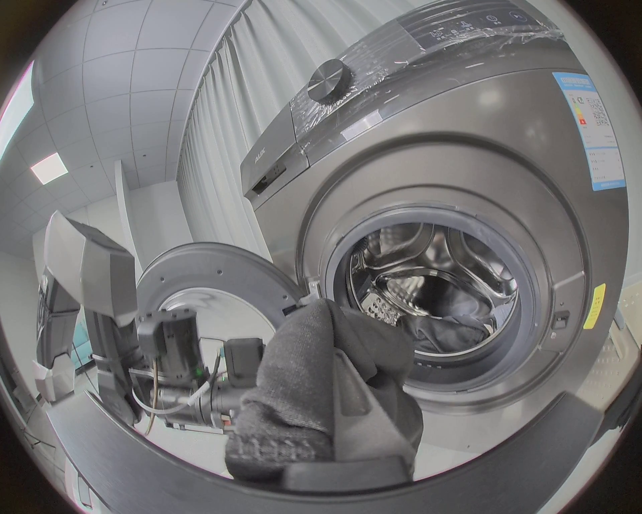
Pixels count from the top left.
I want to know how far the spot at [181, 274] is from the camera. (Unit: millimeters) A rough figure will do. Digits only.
286
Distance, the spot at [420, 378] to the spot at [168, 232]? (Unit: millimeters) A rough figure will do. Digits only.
4275
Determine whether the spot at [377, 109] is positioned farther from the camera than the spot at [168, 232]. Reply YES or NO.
NO
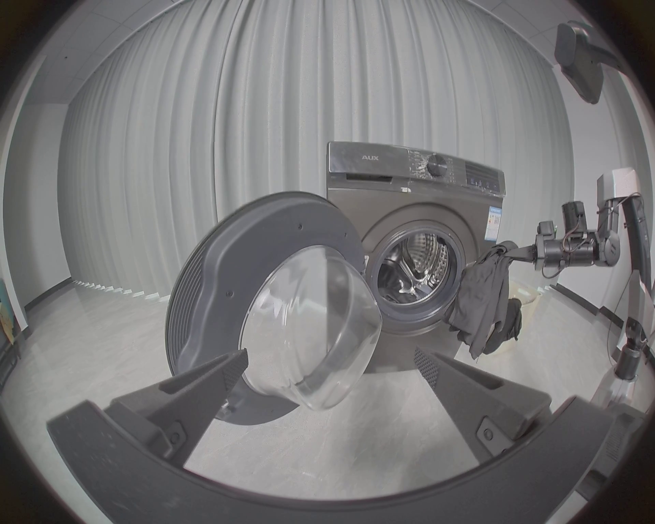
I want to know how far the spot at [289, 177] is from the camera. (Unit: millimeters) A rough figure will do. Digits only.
923
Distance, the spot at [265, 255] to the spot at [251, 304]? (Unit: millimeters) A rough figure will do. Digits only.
64
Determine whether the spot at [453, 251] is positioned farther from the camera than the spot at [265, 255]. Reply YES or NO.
YES
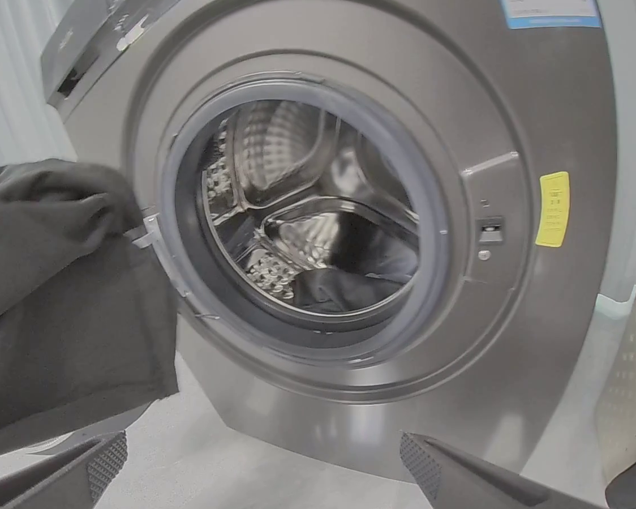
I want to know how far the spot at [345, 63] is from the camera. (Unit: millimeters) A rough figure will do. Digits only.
211
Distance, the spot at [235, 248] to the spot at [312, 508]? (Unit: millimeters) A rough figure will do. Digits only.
536
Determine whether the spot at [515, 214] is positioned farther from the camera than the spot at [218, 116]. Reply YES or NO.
NO
